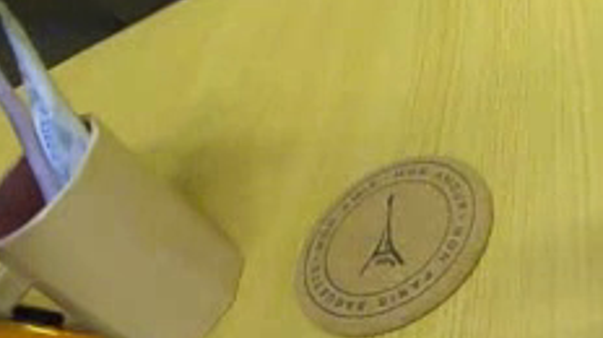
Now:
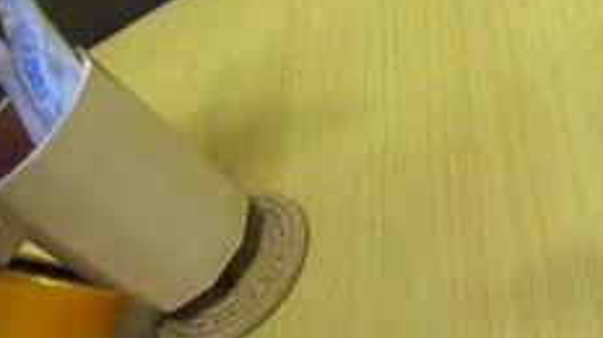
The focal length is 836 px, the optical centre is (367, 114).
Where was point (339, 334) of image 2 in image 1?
[524, 320]
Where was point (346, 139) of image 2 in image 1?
[527, 99]
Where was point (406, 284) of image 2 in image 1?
out of view
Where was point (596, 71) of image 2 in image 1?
out of view
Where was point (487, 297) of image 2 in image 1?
out of view
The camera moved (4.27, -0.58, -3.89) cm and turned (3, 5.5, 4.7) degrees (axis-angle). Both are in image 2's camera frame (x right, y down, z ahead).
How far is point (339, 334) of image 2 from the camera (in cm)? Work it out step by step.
In image 1: (524, 320)
Lens distortion: too large to triangulate
Depth ≈ 29.6 cm
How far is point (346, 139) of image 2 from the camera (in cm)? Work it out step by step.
In image 1: (527, 99)
Lens distortion: small
Without the rotation = (527, 99) rotated by (-3, -5.5, -4.7) degrees = (445, 133)
Disparity in x = 445 − 346 = 99 px
Pixels from centre = 445 − 367 = 78 px
Depth = (focal length × move right − pixels from centre × move ahead) / disparity = (836 × 4.27 − 78 × (-3.89)) / 99 = (3569.72 − (-303.42)) / 99 = 3873.14 / 99 = 39.1 cm
